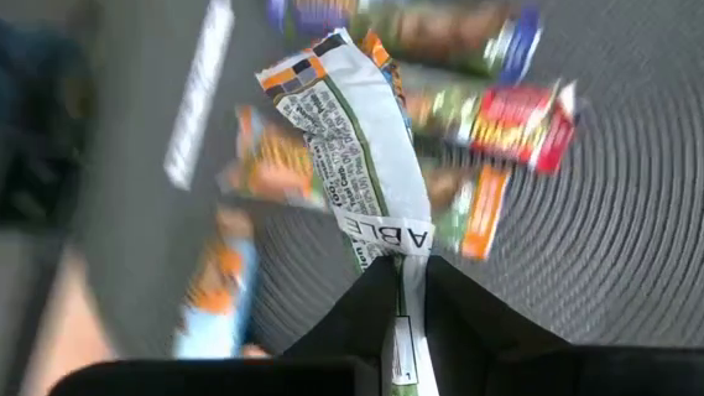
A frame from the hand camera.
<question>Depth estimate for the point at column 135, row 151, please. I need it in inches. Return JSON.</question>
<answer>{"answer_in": 8.8}</answer>
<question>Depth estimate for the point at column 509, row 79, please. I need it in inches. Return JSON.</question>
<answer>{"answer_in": 7.5}</answer>
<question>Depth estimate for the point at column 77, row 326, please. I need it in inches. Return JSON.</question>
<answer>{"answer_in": 8.1}</answer>
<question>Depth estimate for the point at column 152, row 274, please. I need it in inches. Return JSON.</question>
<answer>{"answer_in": 8.4}</answer>
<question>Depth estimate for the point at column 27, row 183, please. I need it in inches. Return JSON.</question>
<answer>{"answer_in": 7.4}</answer>
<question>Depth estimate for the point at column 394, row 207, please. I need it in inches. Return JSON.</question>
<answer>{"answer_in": 4.0}</answer>
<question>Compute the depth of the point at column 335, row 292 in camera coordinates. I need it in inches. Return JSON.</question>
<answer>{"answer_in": 7.9}</answer>
